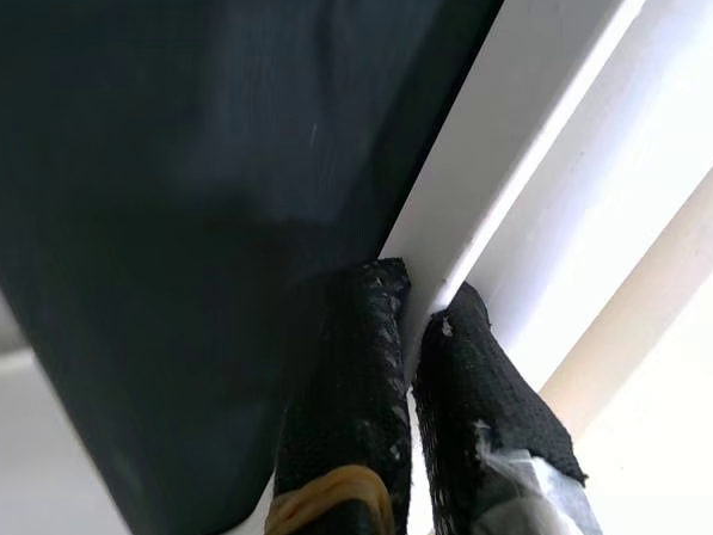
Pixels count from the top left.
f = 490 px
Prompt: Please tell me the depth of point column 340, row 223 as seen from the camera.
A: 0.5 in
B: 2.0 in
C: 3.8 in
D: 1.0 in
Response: C

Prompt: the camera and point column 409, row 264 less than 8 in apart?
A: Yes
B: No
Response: A

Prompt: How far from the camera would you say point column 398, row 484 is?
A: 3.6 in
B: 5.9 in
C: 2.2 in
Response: C

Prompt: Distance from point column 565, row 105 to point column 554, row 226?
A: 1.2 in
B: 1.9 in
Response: A

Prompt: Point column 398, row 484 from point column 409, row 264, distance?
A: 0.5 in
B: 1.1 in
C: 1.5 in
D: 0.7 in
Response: C

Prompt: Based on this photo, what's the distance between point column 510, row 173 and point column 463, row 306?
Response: 0.8 in

